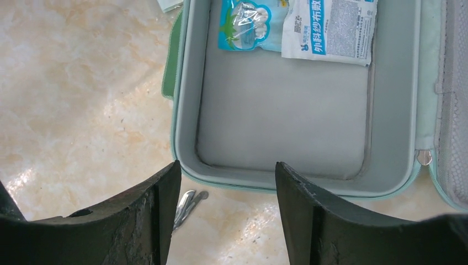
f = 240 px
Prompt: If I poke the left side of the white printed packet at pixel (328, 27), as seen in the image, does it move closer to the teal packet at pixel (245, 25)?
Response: no

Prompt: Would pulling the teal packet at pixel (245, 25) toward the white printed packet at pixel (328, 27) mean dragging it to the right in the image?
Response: yes

